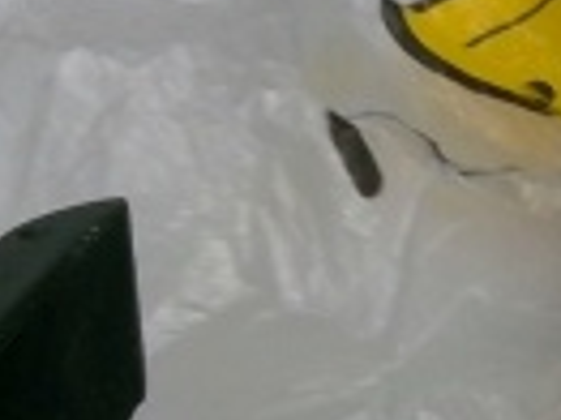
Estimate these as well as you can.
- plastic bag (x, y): (366, 207)
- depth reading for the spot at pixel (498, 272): 25 cm
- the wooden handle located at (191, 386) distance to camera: Can't see any wooden handle
